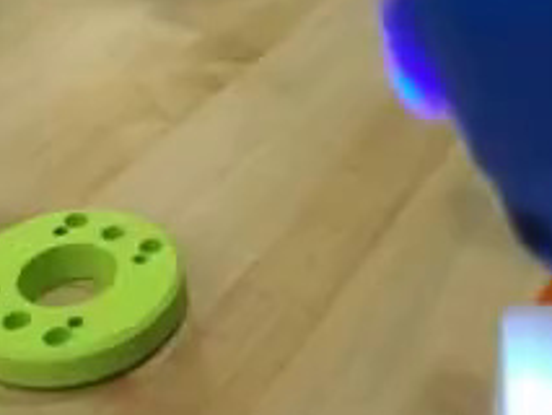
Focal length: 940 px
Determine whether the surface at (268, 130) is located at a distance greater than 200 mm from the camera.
yes
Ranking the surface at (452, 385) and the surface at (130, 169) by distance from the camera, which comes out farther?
surface at (130, 169)
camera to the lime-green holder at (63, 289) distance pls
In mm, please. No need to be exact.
423
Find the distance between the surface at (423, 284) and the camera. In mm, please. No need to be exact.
419
